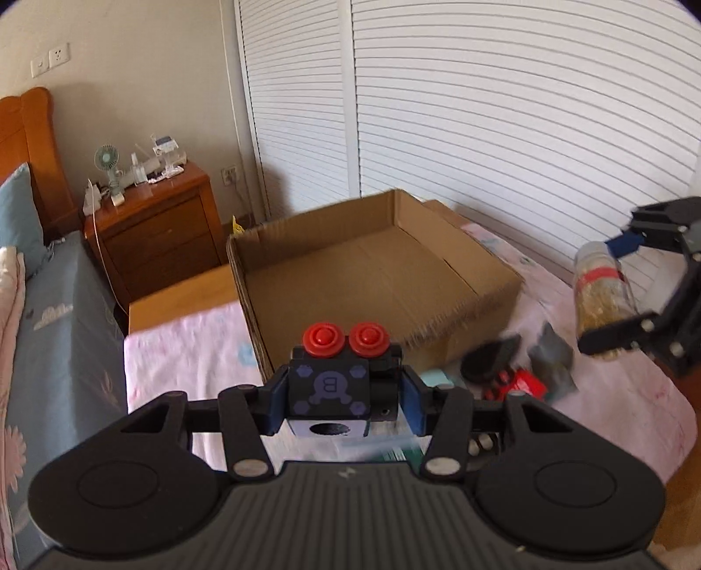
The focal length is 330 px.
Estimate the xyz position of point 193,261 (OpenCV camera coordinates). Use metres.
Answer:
(-0.560, -0.123, 1.106)

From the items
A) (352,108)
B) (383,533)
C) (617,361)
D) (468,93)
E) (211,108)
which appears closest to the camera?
(383,533)

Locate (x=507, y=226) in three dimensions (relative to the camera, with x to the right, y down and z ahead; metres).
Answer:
(0.312, -0.133, 0.567)

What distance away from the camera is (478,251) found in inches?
13.03

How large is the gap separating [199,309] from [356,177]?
61.9cm

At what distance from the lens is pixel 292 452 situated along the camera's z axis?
0.830 ft

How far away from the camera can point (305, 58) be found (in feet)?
2.598

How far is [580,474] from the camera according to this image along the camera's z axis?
0.154 ft

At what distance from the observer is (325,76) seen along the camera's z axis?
0.768 metres

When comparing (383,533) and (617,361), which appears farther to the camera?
(617,361)

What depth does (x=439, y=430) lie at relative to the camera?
2.93 inches

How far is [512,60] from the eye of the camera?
378mm

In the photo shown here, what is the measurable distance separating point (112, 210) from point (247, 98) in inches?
29.83

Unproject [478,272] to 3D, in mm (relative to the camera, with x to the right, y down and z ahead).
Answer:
(147, -25, 341)

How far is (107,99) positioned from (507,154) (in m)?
1.374

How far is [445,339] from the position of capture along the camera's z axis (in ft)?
0.885

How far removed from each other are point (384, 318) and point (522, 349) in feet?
0.512

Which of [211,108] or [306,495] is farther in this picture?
[211,108]

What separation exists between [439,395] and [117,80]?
57.78 inches

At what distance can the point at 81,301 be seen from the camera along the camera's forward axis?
607 millimetres

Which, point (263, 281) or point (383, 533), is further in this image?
point (263, 281)

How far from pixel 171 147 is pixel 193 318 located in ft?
2.991

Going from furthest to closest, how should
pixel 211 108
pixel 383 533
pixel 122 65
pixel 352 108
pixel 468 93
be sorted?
pixel 211 108, pixel 122 65, pixel 352 108, pixel 468 93, pixel 383 533
